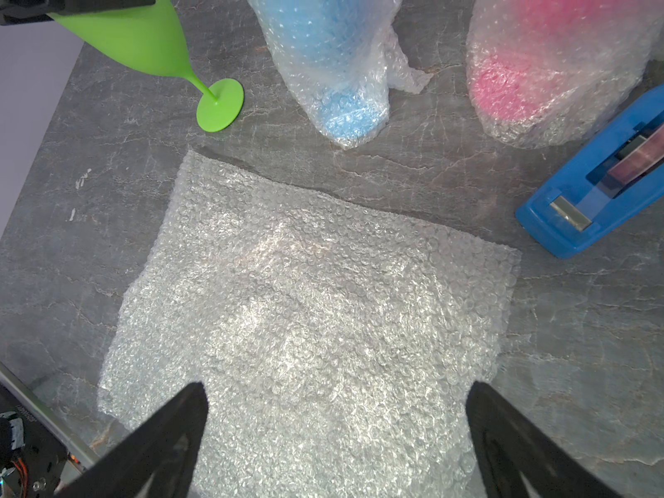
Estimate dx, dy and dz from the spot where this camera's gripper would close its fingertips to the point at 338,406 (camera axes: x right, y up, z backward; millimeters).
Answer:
(5, -85, -161)

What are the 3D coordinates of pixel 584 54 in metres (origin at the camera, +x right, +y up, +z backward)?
(0.167, 0.120, -0.180)

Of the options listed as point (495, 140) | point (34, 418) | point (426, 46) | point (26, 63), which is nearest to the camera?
point (495, 140)

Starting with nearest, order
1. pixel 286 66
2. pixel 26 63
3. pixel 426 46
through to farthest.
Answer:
pixel 286 66 → pixel 426 46 → pixel 26 63

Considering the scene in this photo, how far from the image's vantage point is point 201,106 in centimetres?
37.7

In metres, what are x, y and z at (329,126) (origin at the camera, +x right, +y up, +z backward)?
(-0.002, 0.120, -0.290)

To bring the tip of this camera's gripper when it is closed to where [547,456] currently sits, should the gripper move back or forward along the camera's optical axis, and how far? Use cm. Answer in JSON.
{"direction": "back", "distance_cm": 3.1}

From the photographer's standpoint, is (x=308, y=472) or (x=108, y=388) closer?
(x=308, y=472)

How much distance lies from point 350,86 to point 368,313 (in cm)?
19.9

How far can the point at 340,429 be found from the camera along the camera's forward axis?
0.254 m

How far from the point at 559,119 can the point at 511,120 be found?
1.30 inches

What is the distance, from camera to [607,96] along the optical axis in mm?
203

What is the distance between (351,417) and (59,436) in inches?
15.12

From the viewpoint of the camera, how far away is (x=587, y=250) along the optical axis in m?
0.218

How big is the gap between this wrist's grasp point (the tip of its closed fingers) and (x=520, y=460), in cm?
5.3

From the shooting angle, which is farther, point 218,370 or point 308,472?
point 218,370

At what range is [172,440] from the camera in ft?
0.265

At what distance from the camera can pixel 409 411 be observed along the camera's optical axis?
0.785ft

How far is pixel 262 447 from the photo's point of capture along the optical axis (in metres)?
0.273

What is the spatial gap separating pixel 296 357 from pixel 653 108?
1.063ft

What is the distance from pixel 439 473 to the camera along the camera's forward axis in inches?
8.85

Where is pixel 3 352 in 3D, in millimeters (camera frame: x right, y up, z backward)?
(-488, -143, -422)

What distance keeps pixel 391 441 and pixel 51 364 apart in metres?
0.456

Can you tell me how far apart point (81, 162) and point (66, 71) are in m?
0.218

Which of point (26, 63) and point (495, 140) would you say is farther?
point (26, 63)

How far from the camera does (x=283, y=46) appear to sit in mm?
198

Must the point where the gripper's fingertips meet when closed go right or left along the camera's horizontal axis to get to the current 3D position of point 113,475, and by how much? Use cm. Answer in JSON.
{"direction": "left", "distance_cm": 5.0}
